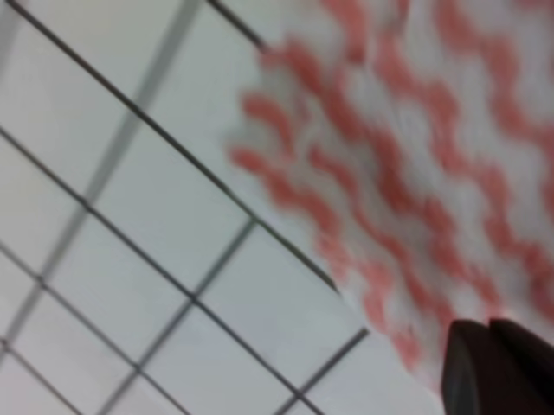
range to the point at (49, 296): 210 millimetres
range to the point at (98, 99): 179 millimetres
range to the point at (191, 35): 164 millimetres
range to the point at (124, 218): 190 millimetres
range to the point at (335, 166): 163 millimetres
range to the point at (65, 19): 175 millimetres
